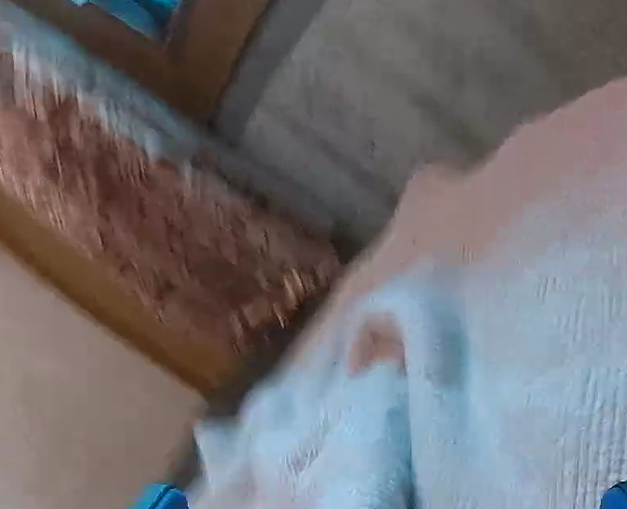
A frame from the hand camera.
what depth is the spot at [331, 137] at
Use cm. 70.9 cm.
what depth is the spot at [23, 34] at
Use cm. 65.6 cm.
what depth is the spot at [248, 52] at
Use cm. 66.7 cm.
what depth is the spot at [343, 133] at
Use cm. 69.5 cm.
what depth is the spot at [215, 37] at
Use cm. 66.8 cm.
